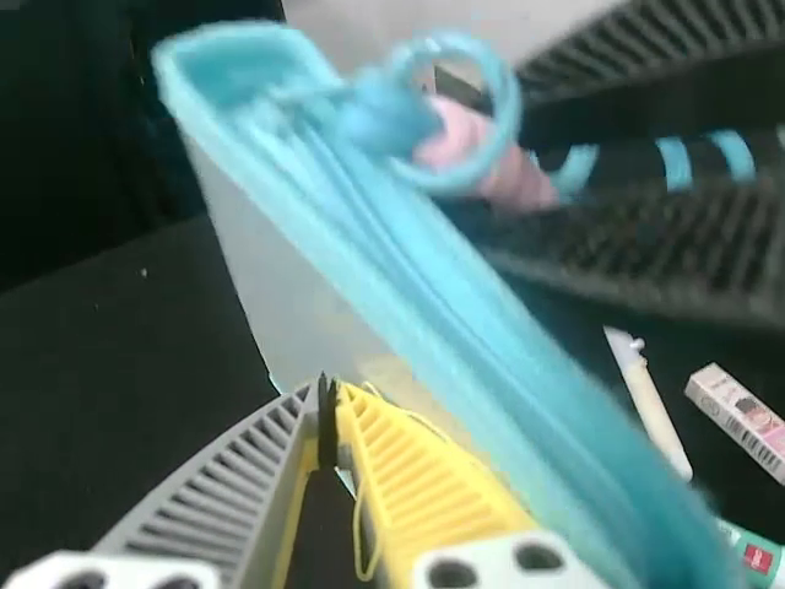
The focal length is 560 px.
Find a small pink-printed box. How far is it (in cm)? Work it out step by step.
Position in the image: (736, 412)
Opposite edges: (731, 437), (763, 403)
Size in pixels = √((763 - 731)² + (437 - 403)²) = 47 px
True size ≈ 2.2 cm
Distance = focal length × true size / size in pixels = 560 × 2.2 / 47 = 26.2 cm
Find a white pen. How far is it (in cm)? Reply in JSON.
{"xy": [643, 393], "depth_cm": 30.3}
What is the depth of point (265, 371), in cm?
37.8
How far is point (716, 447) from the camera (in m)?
0.278
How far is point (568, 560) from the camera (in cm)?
7.4
